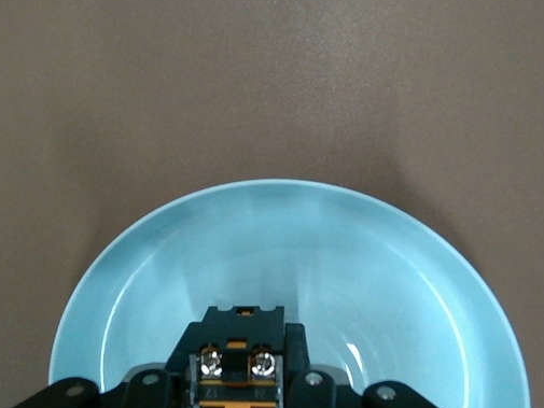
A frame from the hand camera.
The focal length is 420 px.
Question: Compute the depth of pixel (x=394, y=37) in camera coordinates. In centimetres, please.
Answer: 16.0 cm

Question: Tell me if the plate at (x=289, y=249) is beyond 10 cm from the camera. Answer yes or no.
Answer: yes

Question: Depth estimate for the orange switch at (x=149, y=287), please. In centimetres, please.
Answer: not in the image

